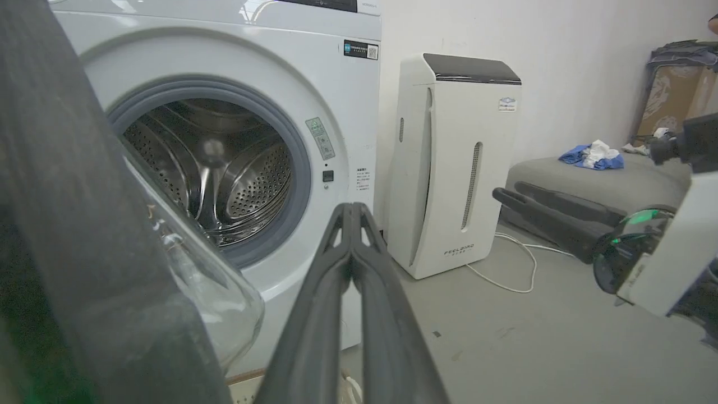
the tall white air purifier width estimate - 415 millimetres.
object length the tall white air purifier - 745 millimetres.
the tall white air purifier camera distance - 856 millimetres.
